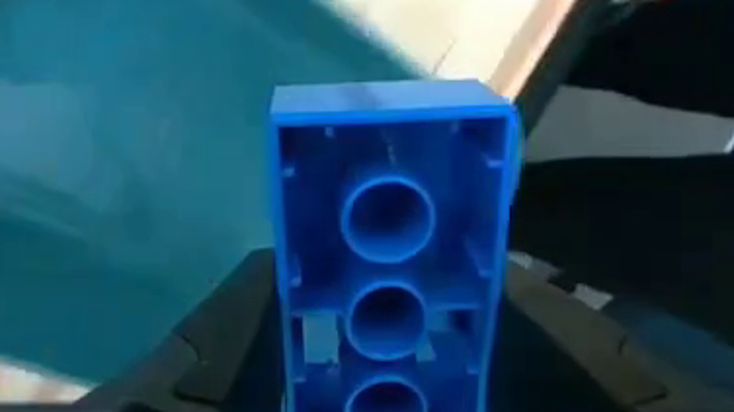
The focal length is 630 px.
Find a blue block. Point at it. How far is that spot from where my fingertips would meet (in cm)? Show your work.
Where the fingertips would meet: pixel (370, 282), depth ≈ 11.0 cm
Blue block: pixel (395, 153), depth ≈ 9.0 cm
Forward = object depth − fingertip depth = 9.0 − 11.0 = -2.0 cm
Right of the fingertips ≈ 0.2 cm
Down from the fingertips ≈ -2.2 cm
Straight-line distance = √(forward² + right² + down²) = √((-2.0)² + 0.2² + (-2.2)²) = 3.0 cm
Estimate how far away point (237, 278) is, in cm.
9.1
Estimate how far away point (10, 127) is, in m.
0.230
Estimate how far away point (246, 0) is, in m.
0.248
